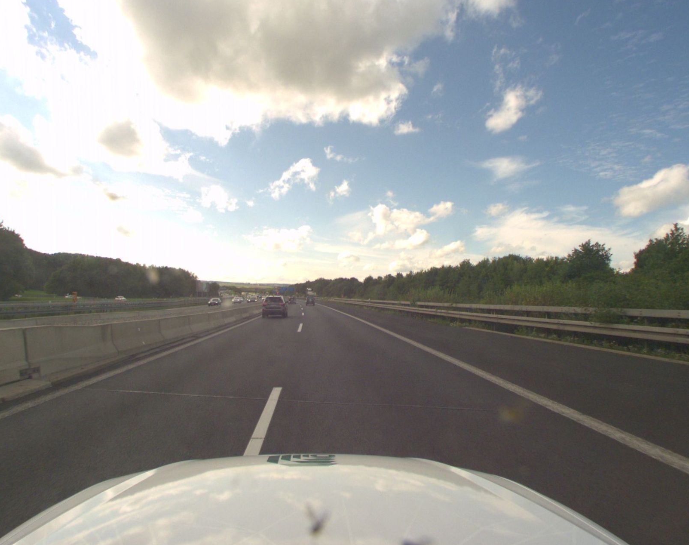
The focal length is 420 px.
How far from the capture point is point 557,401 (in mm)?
6150

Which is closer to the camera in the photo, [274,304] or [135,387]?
[135,387]

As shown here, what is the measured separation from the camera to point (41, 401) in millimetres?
5741

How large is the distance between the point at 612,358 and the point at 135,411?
10.3 meters

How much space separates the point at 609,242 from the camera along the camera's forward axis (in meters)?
52.5

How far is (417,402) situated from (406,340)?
27.0 ft

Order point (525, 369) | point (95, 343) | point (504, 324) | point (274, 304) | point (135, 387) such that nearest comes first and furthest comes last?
point (135, 387)
point (525, 369)
point (95, 343)
point (504, 324)
point (274, 304)

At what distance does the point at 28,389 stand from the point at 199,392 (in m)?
2.83

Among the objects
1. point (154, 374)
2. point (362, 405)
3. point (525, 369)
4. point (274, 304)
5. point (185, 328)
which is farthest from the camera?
point (274, 304)

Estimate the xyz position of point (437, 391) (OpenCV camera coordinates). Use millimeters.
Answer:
(1430, 1876, 6773)

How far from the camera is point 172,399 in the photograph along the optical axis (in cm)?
603

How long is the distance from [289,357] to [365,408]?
206 inches

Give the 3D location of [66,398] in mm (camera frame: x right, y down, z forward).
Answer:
(-4437, 1974, 6044)

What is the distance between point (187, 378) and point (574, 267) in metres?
55.0

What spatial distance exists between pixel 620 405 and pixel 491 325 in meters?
14.1

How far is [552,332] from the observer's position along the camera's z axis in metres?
15.9

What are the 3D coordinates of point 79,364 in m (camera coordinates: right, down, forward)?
(-5.90, 2.00, 8.51)

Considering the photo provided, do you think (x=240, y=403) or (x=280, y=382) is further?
(x=280, y=382)

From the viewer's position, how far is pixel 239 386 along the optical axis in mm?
6938

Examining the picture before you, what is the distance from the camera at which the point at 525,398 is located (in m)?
6.36

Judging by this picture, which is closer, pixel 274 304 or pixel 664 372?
pixel 664 372

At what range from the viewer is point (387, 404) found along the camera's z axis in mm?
5938

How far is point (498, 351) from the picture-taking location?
457 inches
